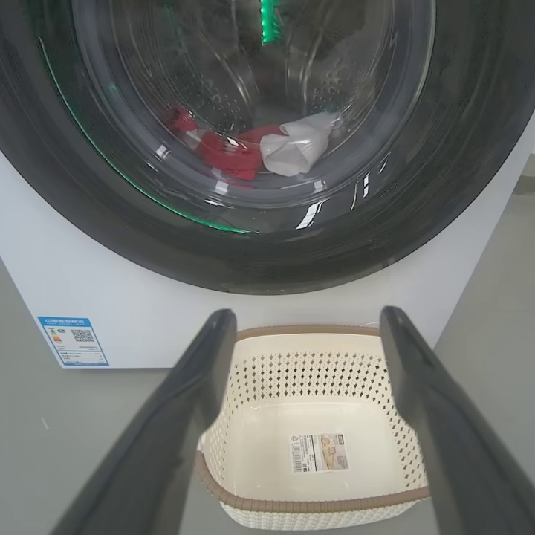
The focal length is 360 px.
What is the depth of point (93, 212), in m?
0.367
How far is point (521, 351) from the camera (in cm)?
74.0
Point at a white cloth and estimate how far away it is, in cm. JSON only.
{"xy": [292, 151], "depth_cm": 46.0}
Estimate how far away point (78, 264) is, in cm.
44.5
